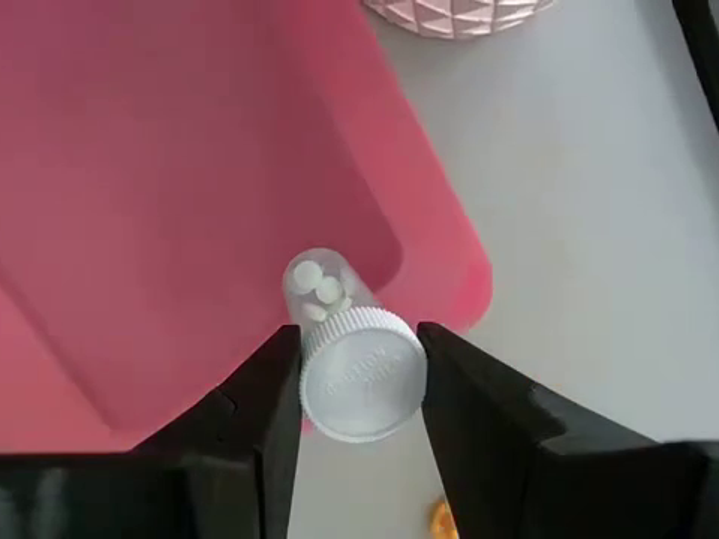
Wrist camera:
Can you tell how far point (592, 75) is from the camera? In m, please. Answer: I'd say 0.258m.
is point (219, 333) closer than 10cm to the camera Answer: No
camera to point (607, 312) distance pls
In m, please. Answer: Point (607, 312) sits about 0.280m away.
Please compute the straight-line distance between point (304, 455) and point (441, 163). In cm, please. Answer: About 16.5cm.
